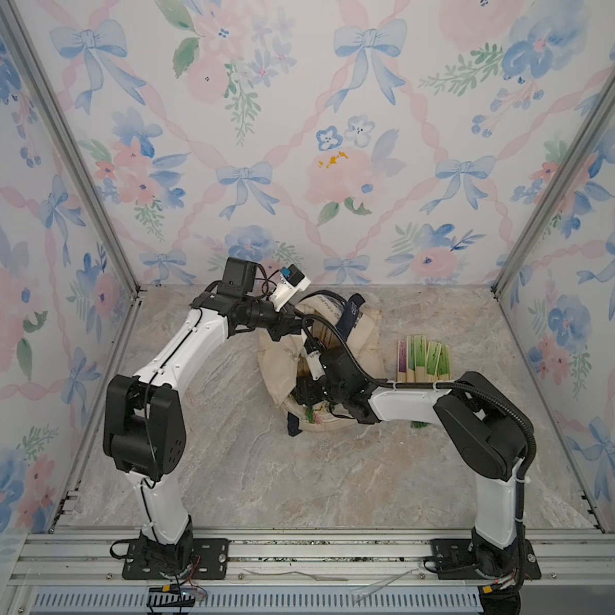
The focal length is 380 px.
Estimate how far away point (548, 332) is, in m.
1.04
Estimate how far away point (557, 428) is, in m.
0.99
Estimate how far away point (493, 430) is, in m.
0.53
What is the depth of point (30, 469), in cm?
79.2
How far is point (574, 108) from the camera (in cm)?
85.4
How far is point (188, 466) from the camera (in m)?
0.88
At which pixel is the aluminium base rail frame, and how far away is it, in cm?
(270, 573), 74.7 cm
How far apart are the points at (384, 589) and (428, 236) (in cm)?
89.4
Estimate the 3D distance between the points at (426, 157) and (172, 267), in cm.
79.3
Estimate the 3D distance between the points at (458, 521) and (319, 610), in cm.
33.8
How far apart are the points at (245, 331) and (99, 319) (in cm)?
54.0
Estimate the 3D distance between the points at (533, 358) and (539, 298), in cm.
17.6
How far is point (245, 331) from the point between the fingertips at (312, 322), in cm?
15.0
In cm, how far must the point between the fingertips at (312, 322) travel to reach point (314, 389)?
15.5
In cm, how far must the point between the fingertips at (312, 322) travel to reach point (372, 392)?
20.9
